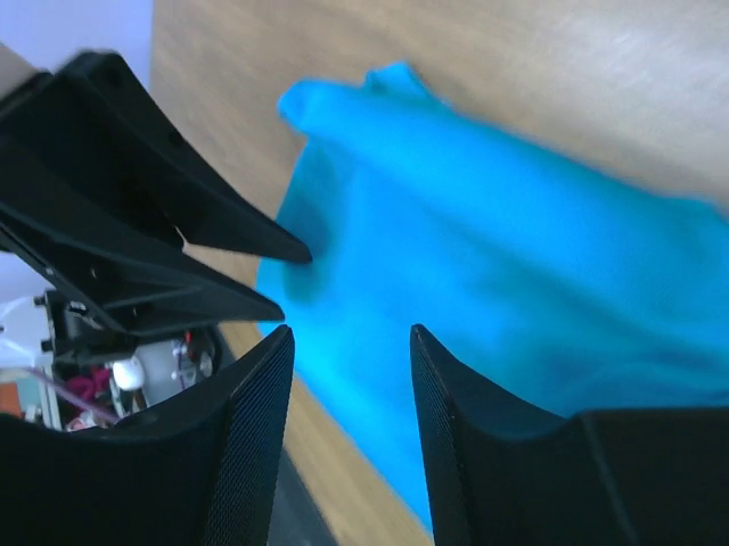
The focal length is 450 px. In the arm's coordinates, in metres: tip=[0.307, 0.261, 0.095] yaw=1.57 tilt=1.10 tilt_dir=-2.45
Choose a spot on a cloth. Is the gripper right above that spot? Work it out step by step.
Cloth: at (575, 284)
Where the gripper would land: (455, 313)
Offset right in the picture ≈ 0.049 m
Offset up in the picture ≈ 0.016 m
Picture right, in the arm's axes = (cos(yaw), sin(yaw)) = (cos(1.57), sin(1.57)) = (0.001, 1.000)
Picture up, in the arm's axes = (-sin(yaw), cos(yaw)) = (-1.000, 0.001)
Move = offset right * picture right + offset up * picture up = 0.049 * (0.001, 1.000) + 0.016 * (-1.000, 0.001) = (-0.016, 0.049) m
Target = tip + move = (0.307, 0.261) + (-0.016, 0.049) = (0.291, 0.310) m
Distance to move = sqrt((-0.016)^2 + 0.049^2) = 0.052 m
Lined up (within 0.02 m)? 0.052 >= 0.02, so no
